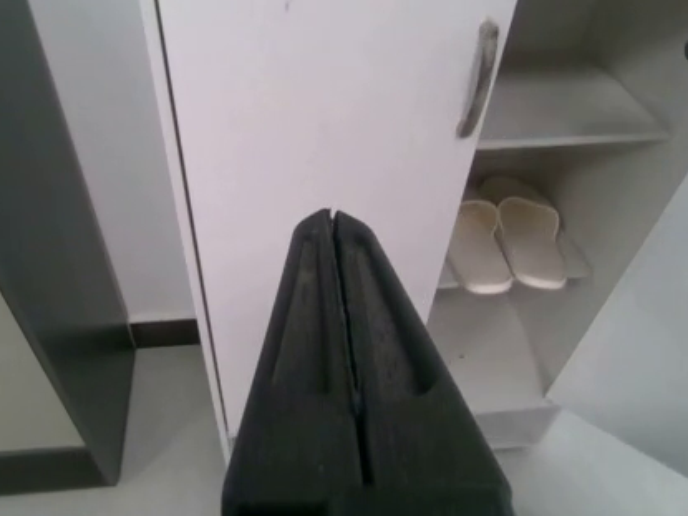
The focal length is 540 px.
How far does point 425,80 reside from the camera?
38.2 cm

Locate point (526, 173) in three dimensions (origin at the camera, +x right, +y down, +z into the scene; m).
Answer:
(0.247, -0.116, 0.766)

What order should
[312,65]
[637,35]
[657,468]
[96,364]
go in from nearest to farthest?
1. [312,65]
2. [637,35]
3. [96,364]
4. [657,468]

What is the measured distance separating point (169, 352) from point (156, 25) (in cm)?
68.3

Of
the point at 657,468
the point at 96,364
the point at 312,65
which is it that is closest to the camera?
the point at 312,65

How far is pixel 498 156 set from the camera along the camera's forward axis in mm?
747

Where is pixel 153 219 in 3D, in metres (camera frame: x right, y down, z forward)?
(-0.266, -0.053, 0.732)

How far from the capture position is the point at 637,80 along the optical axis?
0.563m

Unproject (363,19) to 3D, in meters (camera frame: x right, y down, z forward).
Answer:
(0.012, -0.151, 0.344)

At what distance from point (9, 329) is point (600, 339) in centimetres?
62.8

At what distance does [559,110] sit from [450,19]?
0.750 ft

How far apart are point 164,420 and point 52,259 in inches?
14.24

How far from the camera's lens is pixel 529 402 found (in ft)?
2.438

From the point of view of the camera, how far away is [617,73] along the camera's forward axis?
1.942ft

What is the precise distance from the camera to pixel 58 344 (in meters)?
0.554

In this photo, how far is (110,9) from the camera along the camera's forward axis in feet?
1.758

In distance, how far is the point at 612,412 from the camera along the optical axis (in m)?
0.691

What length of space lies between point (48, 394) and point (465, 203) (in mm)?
524

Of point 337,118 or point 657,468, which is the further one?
point 657,468

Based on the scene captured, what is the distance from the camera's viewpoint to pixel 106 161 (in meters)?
0.656

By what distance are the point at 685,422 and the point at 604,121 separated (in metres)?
0.357

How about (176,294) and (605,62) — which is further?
(176,294)

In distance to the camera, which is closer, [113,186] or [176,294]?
[113,186]
